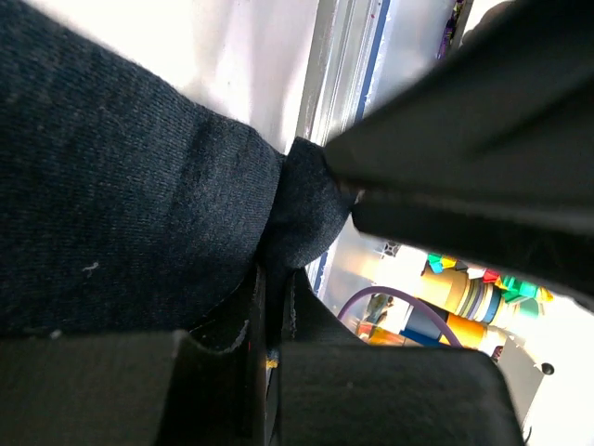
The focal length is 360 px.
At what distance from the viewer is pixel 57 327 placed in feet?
0.228

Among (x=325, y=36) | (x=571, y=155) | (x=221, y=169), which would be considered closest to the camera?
(x=571, y=155)

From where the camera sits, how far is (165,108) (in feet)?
0.246

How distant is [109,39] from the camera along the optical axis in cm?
6.7

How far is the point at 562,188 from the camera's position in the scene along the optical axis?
0.069 metres

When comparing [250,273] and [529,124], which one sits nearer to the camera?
[529,124]

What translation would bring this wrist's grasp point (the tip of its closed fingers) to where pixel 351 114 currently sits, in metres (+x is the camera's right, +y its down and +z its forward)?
(0.039, -0.083, 0.065)

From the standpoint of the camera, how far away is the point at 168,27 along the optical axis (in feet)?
0.257

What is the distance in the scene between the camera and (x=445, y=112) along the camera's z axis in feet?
0.273

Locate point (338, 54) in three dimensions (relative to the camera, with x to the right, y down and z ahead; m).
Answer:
(0.020, -0.080, 0.169)

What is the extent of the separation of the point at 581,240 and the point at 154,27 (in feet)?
0.431

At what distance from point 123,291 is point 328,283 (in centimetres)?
23.8

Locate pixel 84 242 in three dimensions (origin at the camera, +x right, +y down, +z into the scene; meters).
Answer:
(-0.040, 0.003, 0.069)

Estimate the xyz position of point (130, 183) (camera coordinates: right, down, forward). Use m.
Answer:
(-0.033, -0.008, 0.073)

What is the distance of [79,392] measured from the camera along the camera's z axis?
0.031 meters

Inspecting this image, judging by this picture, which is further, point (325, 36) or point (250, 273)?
point (325, 36)

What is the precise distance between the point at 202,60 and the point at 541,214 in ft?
0.280

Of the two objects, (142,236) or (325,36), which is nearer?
(142,236)

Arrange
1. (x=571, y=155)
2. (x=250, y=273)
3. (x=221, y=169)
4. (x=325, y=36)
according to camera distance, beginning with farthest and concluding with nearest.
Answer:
(x=325, y=36) > (x=250, y=273) > (x=221, y=169) > (x=571, y=155)

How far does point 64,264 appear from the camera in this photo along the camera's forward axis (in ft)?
0.217

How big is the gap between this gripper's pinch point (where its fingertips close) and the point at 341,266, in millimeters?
193

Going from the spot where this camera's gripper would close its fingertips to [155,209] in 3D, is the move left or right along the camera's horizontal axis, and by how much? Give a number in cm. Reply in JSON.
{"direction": "left", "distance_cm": 2.6}

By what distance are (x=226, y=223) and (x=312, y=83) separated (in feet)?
0.278

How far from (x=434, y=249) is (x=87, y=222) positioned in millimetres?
104

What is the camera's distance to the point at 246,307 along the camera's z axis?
0.095 m

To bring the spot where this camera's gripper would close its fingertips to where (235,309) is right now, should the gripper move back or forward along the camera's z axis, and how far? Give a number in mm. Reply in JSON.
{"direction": "back", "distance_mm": 57}
